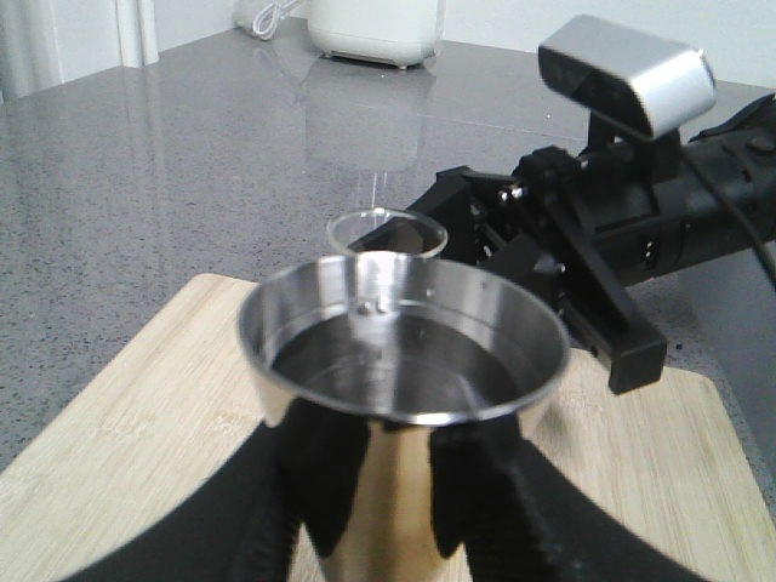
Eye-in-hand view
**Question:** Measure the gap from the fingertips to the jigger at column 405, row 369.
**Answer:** Around 16 mm.

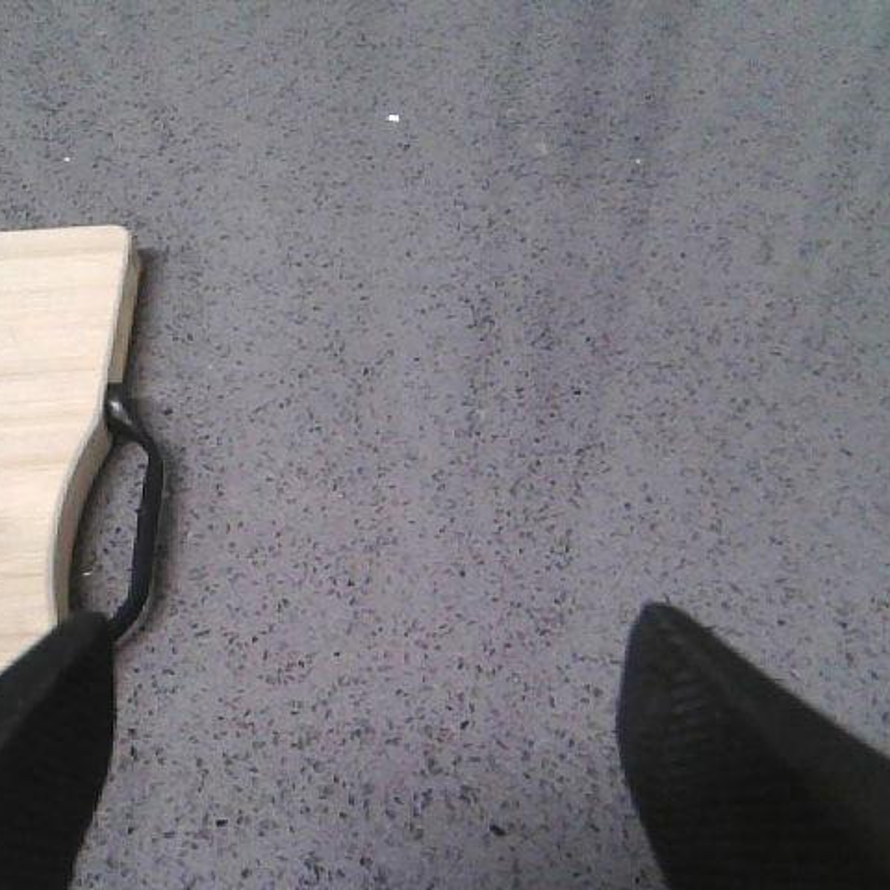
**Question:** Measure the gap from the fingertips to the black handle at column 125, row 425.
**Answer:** Around 212 mm.

